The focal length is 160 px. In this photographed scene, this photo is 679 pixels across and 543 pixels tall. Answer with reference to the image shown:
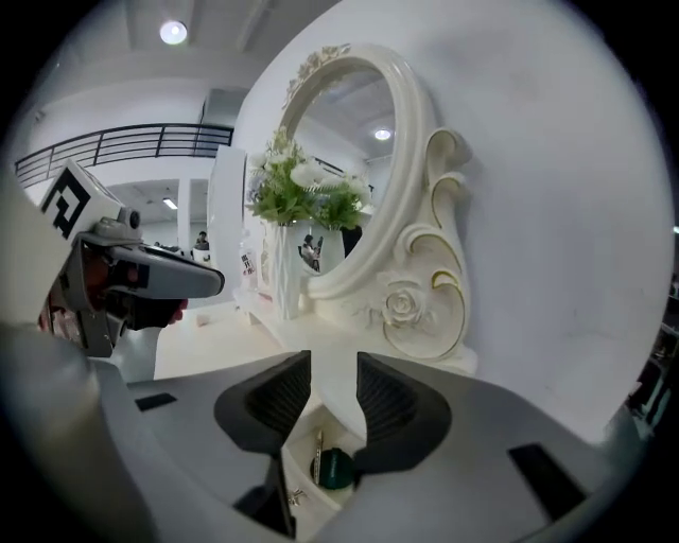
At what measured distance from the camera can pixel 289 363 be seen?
8.3cm

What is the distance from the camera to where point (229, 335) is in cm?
41.5

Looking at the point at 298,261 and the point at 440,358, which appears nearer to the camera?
the point at 440,358

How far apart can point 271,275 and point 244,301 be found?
0.695 ft

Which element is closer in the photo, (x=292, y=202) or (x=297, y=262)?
(x=292, y=202)

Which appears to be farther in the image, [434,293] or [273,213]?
[273,213]

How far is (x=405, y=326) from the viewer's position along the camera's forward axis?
211 mm

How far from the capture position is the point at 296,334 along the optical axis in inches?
12.00

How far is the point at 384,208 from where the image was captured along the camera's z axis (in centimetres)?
20.9

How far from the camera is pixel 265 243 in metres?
0.565

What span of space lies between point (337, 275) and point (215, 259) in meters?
1.334

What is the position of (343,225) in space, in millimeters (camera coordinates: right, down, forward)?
(19, -128, 405)

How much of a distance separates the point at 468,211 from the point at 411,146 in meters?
0.111

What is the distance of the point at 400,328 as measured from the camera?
21.9cm

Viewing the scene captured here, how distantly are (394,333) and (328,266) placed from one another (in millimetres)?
259

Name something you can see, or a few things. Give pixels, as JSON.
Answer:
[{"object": "small white open box", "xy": [289, 472]}]

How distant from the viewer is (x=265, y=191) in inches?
11.92

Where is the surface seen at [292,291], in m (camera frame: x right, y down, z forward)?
(-0.096, 0.037, 0.345)
